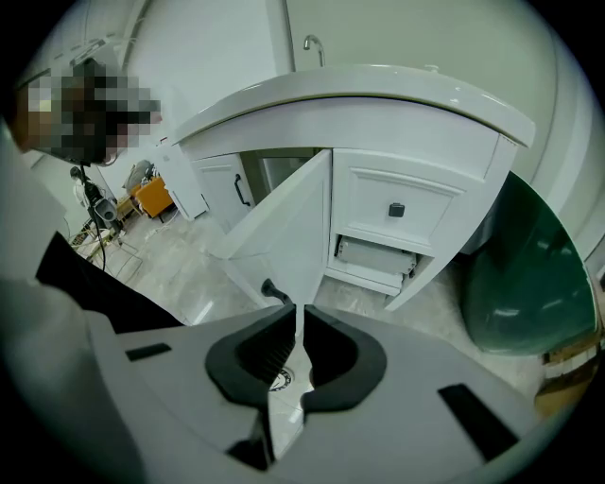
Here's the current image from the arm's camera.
which is deeper point 417,284 or point 235,195
Answer in JSON.
=> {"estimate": "point 235,195"}
Estimate the distance between the camera and point 425,231. I need it in cm. Answer in JSON.
=> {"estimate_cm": 25.7}
Please report the distance between the lens and point 213,313. I need it in cm. Answer in JSON.
=> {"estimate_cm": 67.6}
depth of point 361,127
I need it in cm. Answer in JSON.
=> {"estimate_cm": 19.7}
What is the distance between the camera and point 197,254? I need it in cm. Answer in JSON.
=> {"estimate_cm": 100.8}
